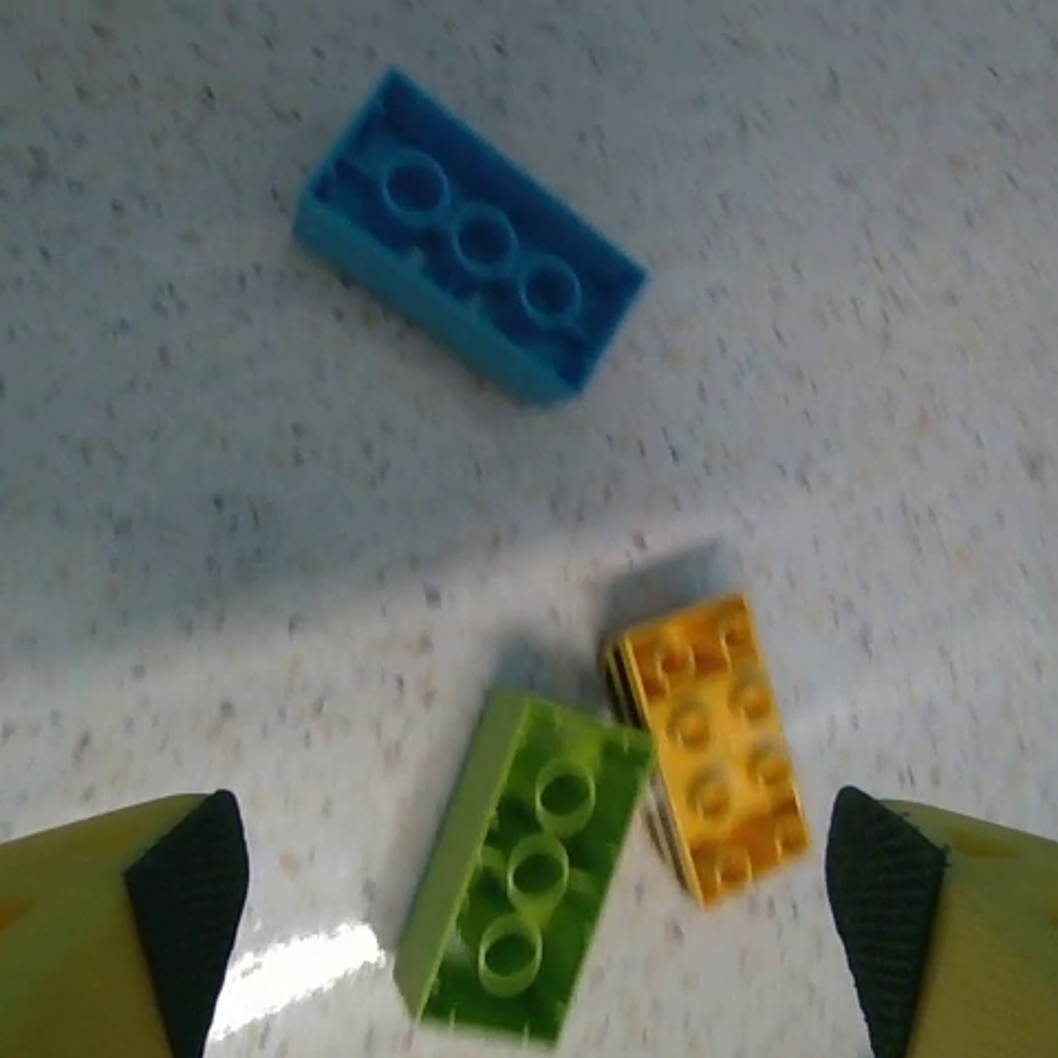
Please, the length of the orange brick at pixel [715, 752]?
a: 1.5 inches
b: 6.9 inches
c: 2.5 inches
d: 4.1 inches
c
Find the real distance, not the image one, between the blue brick at pixel [472, 234] and the green brick at pixel [527, 867].
a: 4.9 inches
b: 18.7 inches
c: 2.5 inches
d: 9.6 inches
a
Please report the distance between the lens and the blue brick at pixel [472, 234].
a: 6.6 inches
b: 11.1 inches
a
